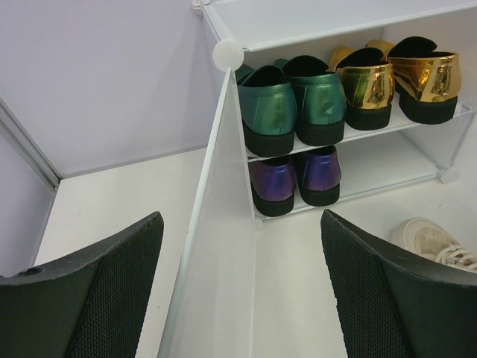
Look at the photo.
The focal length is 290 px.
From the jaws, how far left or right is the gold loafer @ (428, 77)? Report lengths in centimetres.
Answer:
28.3 cm right
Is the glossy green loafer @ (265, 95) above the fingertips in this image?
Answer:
yep
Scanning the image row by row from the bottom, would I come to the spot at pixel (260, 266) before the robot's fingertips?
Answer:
yep
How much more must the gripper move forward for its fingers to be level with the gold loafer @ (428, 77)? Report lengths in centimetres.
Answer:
31.7 cm
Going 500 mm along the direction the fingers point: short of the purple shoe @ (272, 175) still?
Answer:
nope
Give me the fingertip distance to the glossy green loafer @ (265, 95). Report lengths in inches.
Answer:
11.4 in
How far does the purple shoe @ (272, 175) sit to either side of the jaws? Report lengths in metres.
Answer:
0.052 m right
